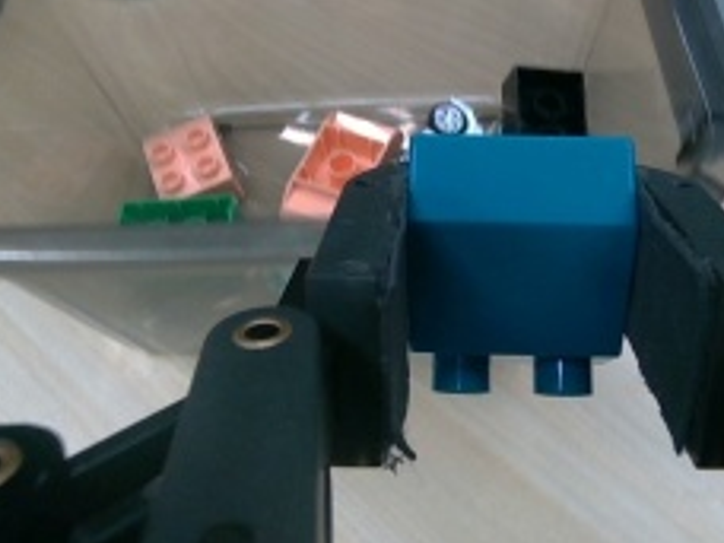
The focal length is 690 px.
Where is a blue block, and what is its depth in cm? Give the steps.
Position in the image: (519, 230)
Endpoints: (520, 138), (520, 354)
Size in pixels = 354 - 138 = 216 px
Real size ≈ 3.1 cm
Distance from the camera = focal length × real size / size in pixels = 690 × 3.1 / 216 = 9.9 cm
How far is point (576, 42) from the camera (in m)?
0.301
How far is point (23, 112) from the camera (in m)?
0.244
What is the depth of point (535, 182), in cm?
9.7
